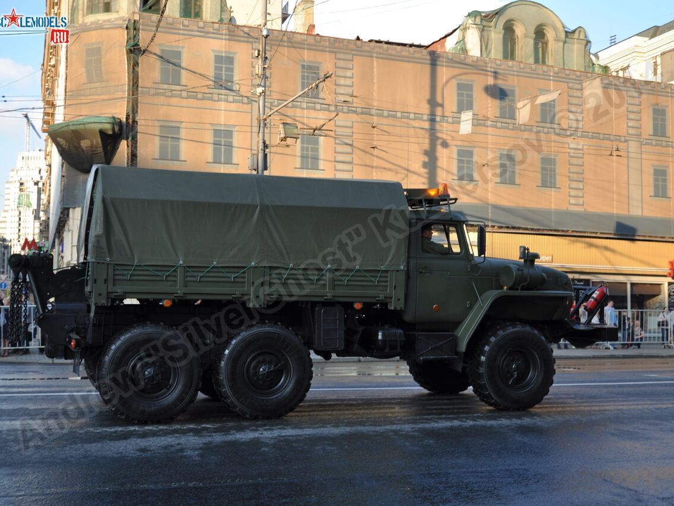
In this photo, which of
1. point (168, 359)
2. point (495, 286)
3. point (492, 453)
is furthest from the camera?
point (495, 286)

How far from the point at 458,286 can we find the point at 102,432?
16.6ft

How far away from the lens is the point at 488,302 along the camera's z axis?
952 cm

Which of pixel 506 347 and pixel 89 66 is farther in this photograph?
pixel 89 66

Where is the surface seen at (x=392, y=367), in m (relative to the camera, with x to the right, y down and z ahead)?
(1.40, 2.90, 17.68)

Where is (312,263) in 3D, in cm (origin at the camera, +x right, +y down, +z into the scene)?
(-32, 13, 893)

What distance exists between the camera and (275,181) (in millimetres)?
9100

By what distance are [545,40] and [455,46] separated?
485 centimetres

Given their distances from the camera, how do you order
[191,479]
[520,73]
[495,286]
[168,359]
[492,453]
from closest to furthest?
1. [191,479]
2. [492,453]
3. [168,359]
4. [495,286]
5. [520,73]

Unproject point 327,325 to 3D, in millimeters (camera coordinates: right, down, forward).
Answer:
(-124, 954, 9134)

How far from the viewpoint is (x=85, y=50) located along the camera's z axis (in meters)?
30.5

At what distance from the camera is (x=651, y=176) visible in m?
36.3

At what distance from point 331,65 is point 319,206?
23828 millimetres

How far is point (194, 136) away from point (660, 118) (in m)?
24.4

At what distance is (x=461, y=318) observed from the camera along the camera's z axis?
9.86 metres

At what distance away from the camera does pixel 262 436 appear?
7.59m

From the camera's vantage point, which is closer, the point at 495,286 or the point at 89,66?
the point at 495,286

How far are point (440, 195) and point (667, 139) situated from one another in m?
31.8

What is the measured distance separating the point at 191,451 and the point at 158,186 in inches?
133

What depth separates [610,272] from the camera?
3446 centimetres

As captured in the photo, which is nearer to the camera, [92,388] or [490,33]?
[92,388]

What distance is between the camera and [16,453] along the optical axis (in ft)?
21.7

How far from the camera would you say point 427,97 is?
32.7 meters
